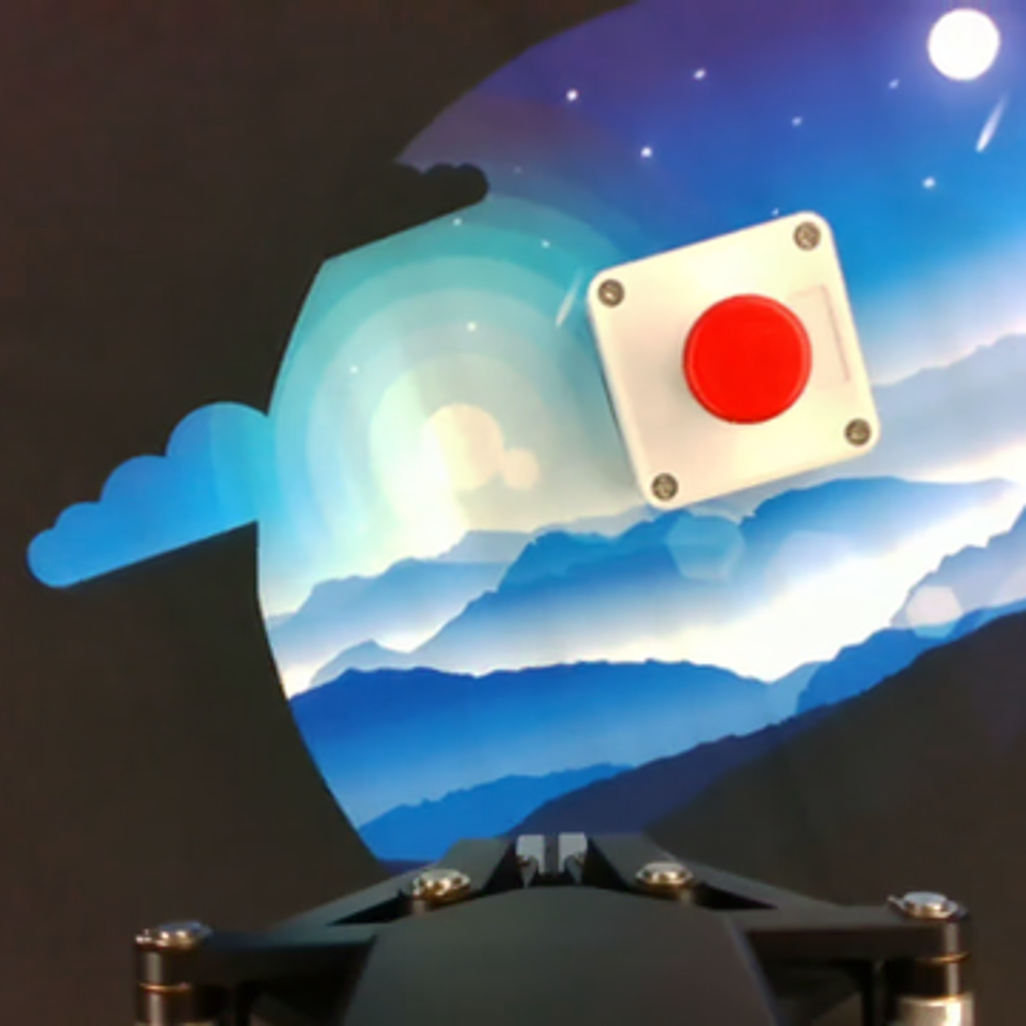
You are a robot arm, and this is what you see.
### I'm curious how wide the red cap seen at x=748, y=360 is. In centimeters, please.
3.3 centimeters

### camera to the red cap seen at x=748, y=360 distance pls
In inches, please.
13.4 inches

